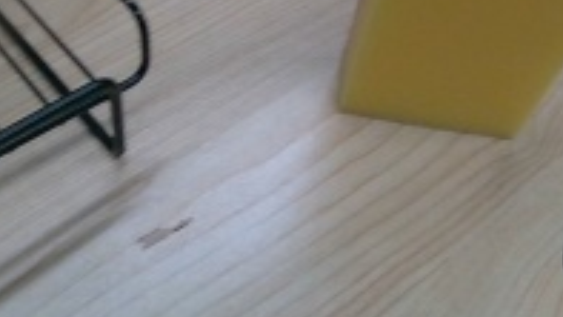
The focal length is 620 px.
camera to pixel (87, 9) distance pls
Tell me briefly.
Somewhere near 25.8 centimeters.
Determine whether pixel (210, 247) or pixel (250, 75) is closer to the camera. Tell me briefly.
Pixel (210, 247), I think.
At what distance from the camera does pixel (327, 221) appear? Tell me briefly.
Approximately 22.0 centimeters.
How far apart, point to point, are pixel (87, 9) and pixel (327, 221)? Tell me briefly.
Around 13.6 centimeters.
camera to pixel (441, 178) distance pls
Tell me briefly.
The camera is 23.7 centimeters from pixel (441, 178).
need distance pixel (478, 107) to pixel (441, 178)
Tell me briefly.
Looks like 3.0 centimeters.
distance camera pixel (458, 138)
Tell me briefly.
Somewhere near 24.9 centimeters.
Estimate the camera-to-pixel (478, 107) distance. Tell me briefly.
Estimated at 23.7 centimeters.
